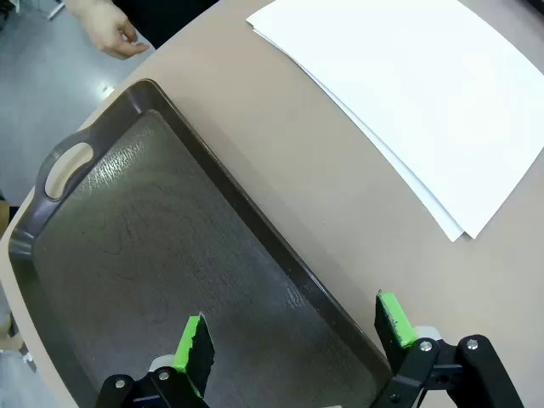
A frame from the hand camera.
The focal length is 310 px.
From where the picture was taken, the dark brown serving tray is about 26.8 cm away.
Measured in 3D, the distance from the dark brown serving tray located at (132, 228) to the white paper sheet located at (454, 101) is 32.3 cm.
